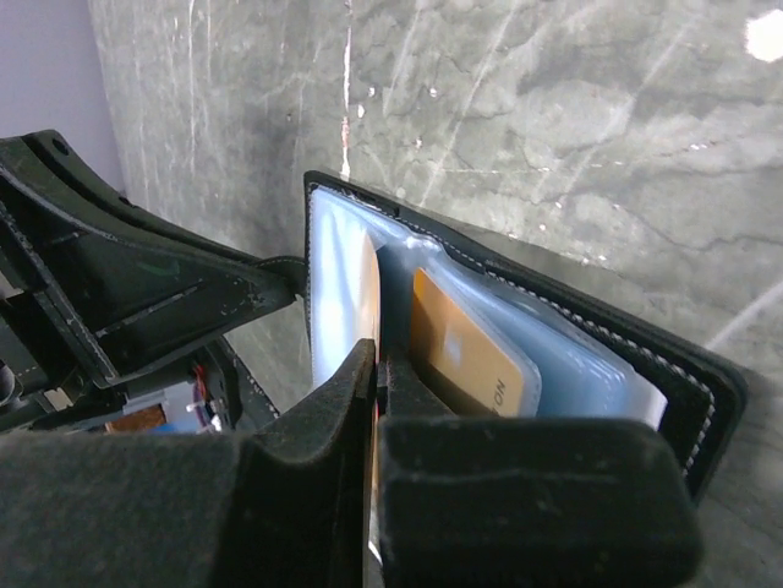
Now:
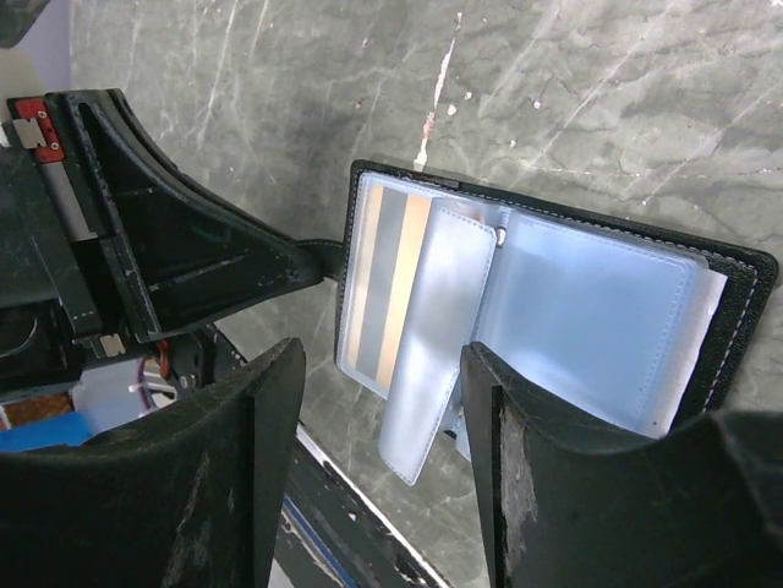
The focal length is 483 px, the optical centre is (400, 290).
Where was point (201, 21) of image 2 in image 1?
[173, 50]
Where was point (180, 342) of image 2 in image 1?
[209, 367]
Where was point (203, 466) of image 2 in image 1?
on the gripper
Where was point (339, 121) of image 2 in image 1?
[279, 137]
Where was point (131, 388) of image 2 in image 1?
[189, 408]
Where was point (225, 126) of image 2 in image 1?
[205, 153]
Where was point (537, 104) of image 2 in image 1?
[433, 92]
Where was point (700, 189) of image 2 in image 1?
[619, 181]
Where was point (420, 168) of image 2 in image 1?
[346, 181]
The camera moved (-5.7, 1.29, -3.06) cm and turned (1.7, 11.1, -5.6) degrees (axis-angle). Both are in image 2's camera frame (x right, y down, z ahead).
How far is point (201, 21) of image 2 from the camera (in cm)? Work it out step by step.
In image 1: (173, 50)
Lens distortion: small
With the camera's turn undone = (173, 50) rotated by (-1.7, -11.1, 5.6) degrees = (79, 14)
Parallax in x = 79 - 201 = -122 px
Pixels from centre = 79 - 400 = -321 px
Depth = (focal length · move right - pixels from centre · move ahead) / parallax = (483 · (-5.7) - (-321) · (-3.06)) / (-122) = (-2753.1 - 982.26) / (-122) = -3735.36 / (-122) = 30.6 cm
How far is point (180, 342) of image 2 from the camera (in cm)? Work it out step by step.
In image 1: (209, 367)
Lens distortion: small
With the camera's turn undone = (209, 367) rotated by (-1.7, -11.1, 5.6) degrees = (81, 365)
Parallax in x = 81 - 180 = -99 px
Pixels from centre = 81 - 400 = -319 px
Depth = (focal length · move right - pixels from centre · move ahead) / parallax = (483 · (-5.7) - (-319) · (-3.06)) / (-99) = (-2753.1 - 976.14) / (-99) = -3729.24 / (-99) = 37.7 cm
